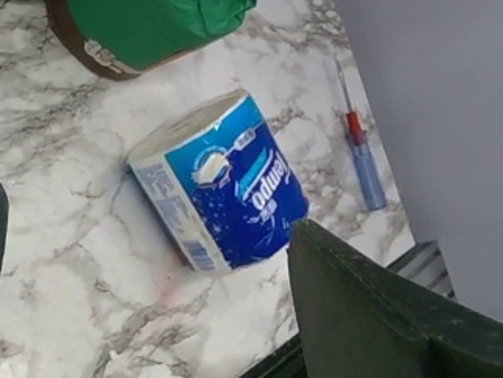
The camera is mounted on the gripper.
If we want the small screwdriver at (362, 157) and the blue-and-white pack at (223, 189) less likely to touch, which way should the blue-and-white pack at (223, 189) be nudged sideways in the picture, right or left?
Left
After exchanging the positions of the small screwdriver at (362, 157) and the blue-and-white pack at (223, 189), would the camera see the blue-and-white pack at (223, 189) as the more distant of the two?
Yes
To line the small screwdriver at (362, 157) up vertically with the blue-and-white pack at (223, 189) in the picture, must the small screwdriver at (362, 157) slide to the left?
Yes
